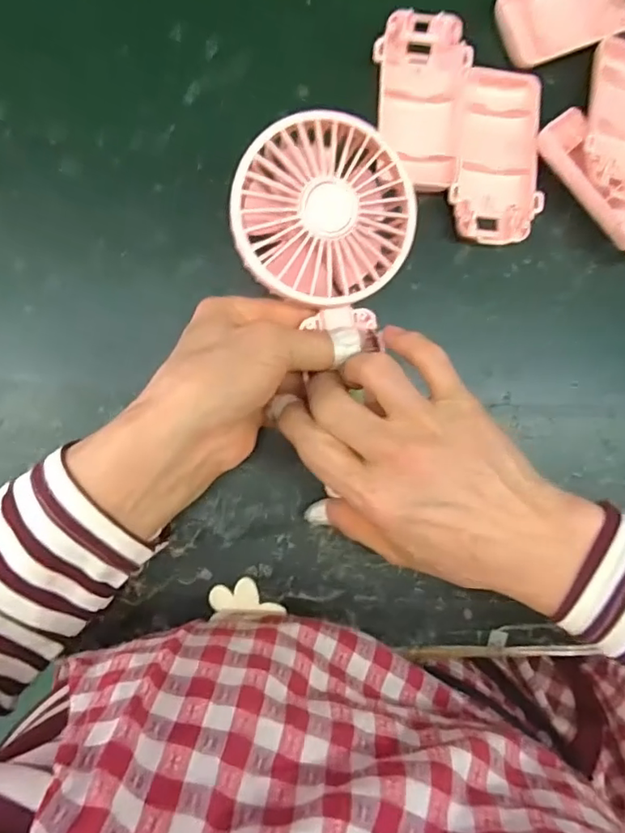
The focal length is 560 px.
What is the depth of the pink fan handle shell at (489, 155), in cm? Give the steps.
Opposite edges: (513, 72), (489, 245)
Physical size ≈ 10.0 cm
Apparent size = √((513 - 489)² + (245 - 72)²) = 175 px
Depth = focal length × physical size / apparent size = 560 × 10.0 / 175 = 32.0 cm
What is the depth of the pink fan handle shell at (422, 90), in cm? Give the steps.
Opposite edges: (447, 12), (415, 190)
Physical size ≈ 10.2 cm
Apparent size = √((447 - 415)² + (190 - 12)²) = 181 px
Depth = focal length × physical size / apparent size = 560 × 10.2 / 181 = 31.6 cm
